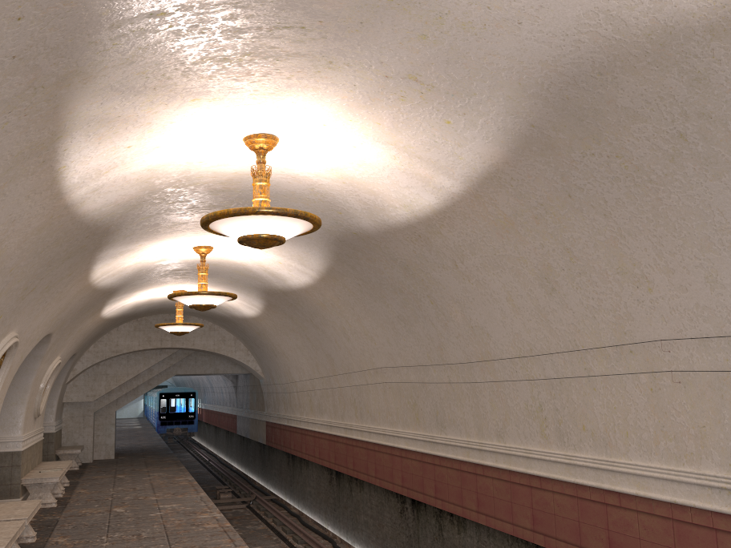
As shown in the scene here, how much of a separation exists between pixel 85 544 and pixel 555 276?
6925 mm

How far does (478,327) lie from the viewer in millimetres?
7692

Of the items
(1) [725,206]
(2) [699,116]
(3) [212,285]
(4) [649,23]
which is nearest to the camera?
(4) [649,23]

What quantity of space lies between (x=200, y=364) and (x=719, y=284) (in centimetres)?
1908

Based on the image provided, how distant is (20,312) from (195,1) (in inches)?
219

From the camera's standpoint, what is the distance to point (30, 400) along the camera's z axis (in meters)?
12.4

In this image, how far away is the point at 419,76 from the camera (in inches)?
186

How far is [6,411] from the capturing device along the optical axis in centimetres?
1206

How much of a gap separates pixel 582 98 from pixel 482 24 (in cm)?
80

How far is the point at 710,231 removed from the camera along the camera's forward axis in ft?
14.5

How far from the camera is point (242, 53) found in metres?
4.41

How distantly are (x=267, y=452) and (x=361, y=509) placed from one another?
29.3 ft

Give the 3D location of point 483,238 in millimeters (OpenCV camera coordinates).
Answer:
(1082, -327, 6520)

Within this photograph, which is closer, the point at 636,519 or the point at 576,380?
the point at 636,519

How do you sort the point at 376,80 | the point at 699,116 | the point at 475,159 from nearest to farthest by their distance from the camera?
the point at 699,116, the point at 376,80, the point at 475,159

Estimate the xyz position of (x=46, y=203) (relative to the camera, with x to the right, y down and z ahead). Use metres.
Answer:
(-2.52, -0.55, 5.58)

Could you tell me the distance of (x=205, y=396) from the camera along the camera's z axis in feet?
118

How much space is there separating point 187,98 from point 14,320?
4.44 metres

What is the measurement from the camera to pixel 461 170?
5.80 metres

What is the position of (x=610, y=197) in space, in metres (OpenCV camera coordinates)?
(1.69, -0.53, 4.92)

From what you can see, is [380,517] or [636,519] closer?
[636,519]

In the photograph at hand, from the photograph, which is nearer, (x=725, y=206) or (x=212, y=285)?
(x=725, y=206)

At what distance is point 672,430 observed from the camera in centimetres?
534
